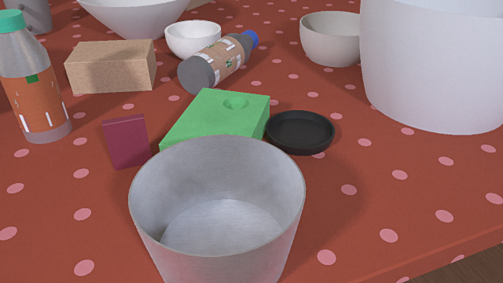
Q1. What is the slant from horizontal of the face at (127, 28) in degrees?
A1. around 49°

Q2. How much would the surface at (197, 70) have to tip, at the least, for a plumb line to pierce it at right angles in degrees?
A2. around 89°

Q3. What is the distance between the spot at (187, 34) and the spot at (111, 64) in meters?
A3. around 0.173m

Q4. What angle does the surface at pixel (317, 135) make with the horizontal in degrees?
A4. around 0°

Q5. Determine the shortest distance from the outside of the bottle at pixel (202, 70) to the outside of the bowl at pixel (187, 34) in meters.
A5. around 0.007m

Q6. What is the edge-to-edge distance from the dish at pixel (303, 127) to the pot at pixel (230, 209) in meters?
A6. around 0.084m

